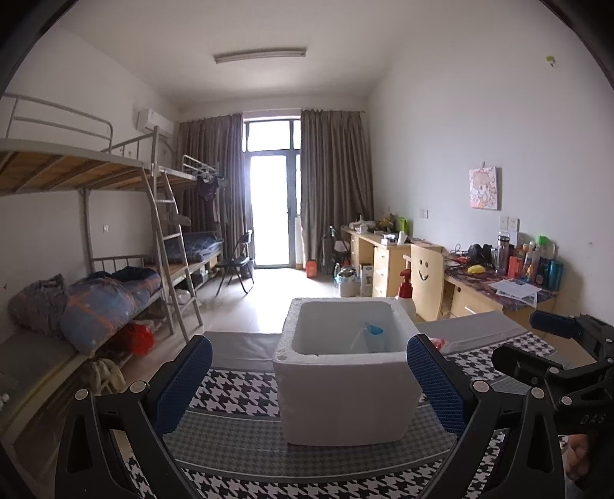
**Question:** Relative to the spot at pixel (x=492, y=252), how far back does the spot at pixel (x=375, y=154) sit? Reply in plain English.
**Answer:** Something like 228 centimeters.

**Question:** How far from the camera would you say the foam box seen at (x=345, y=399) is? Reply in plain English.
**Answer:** It's about 23 centimeters away.

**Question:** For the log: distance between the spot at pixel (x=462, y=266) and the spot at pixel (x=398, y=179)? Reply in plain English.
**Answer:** I get 191 centimeters.

